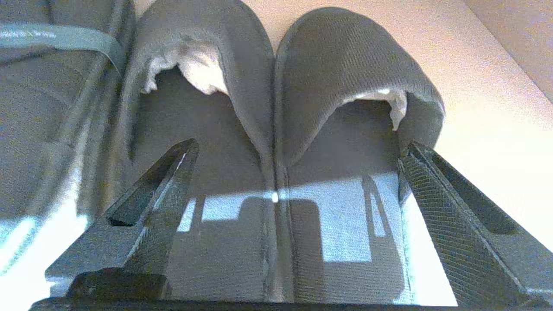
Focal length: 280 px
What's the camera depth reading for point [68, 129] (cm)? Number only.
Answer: 16.3
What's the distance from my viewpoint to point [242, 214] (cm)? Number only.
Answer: 17.2
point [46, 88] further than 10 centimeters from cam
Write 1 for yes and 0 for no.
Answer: 1
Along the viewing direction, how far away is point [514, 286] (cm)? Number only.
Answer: 6.3
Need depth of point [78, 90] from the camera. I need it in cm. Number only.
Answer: 17.4
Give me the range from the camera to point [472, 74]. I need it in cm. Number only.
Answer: 30.8
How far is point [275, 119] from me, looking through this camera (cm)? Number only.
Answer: 20.4
